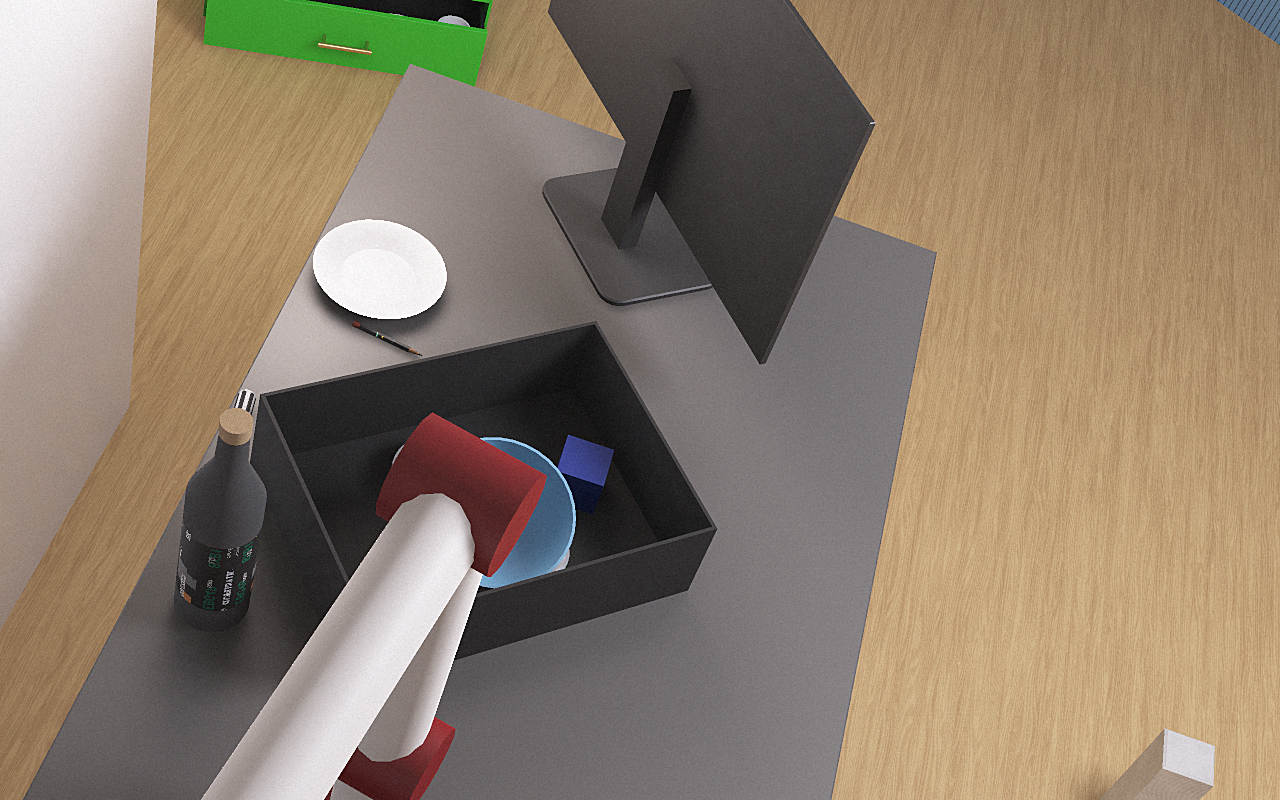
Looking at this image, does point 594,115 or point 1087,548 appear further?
point 594,115

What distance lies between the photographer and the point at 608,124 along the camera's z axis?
399.2cm

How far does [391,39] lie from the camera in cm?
384.5

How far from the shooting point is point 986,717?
3272mm

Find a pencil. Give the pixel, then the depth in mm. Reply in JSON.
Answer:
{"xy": [384, 337], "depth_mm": 2219}

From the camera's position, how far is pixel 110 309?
289.8 centimetres

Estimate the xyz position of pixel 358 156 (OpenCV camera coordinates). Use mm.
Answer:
(-556, -481, 3751)

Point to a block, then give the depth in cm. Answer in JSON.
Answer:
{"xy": [585, 471], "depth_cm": 210.2}

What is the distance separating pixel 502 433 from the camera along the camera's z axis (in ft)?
7.14

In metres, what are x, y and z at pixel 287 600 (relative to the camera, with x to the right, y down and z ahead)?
(-0.366, 0.208, 1.972)

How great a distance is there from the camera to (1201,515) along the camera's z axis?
3.70 meters

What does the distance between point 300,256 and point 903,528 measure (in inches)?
48.34

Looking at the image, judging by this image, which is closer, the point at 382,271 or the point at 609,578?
the point at 609,578

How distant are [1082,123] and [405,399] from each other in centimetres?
270.6

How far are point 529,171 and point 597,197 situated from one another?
0.316 ft

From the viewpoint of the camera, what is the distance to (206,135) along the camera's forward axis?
12.091ft

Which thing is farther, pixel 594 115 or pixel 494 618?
pixel 594 115

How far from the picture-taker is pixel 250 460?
2.06 m

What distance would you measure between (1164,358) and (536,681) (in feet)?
7.69
